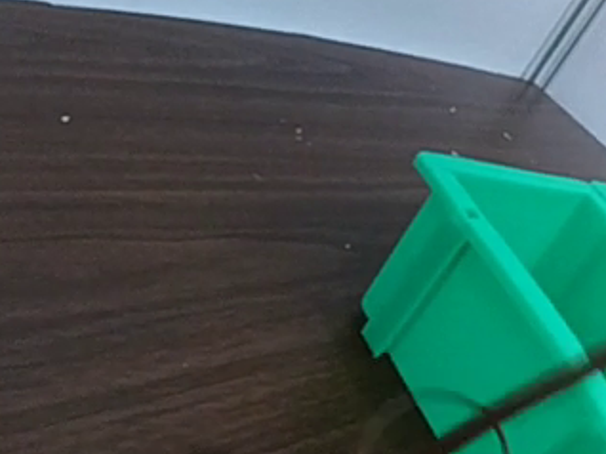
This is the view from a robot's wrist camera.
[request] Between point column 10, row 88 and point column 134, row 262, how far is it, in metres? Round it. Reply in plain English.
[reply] ~0.13 metres
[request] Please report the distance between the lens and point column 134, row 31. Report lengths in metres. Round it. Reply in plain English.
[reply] I'd say 0.40 metres.
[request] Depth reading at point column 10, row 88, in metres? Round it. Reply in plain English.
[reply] That's 0.30 metres.
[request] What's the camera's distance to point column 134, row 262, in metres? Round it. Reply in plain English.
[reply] It's roughly 0.25 metres from the lens.
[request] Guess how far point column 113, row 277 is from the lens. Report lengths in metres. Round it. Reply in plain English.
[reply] Somewhere near 0.24 metres.
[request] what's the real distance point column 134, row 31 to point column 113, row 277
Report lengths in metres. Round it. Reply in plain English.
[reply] ~0.22 metres
